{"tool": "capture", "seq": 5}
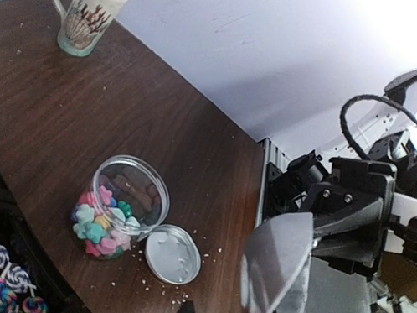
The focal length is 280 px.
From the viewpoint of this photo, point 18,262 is 227 millimetres away.
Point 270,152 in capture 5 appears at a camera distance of 788 millimetres.
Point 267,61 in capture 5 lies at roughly 699 millimetres from the camera.
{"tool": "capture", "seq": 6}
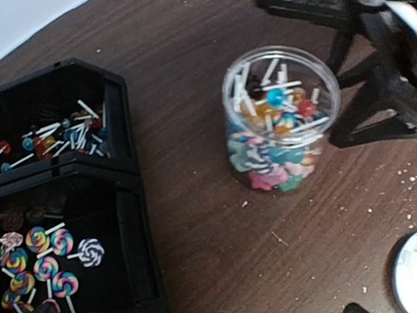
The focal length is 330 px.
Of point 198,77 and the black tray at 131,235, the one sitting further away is point 198,77.
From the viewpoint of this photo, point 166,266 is 269 millimetres away.
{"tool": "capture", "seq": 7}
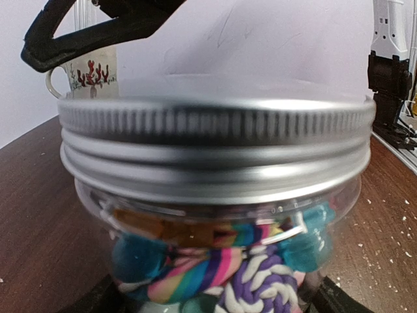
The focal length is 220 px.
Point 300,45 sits 489 millimetres from the camera.
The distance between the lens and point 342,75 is 507 millimetres.
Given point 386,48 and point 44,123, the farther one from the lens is point 44,123.
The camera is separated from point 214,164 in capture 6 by 311 millimetres.
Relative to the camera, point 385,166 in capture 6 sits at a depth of 292 millimetres.
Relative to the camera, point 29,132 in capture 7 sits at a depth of 357 millimetres.
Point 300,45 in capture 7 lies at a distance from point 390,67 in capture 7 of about 272 millimetres.
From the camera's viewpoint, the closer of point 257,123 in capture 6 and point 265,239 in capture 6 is point 257,123 in capture 6.
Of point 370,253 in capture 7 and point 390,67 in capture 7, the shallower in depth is point 370,253 in capture 7.
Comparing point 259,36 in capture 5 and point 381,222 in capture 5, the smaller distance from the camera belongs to point 381,222 in capture 5.
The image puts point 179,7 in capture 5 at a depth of 667 millimetres.
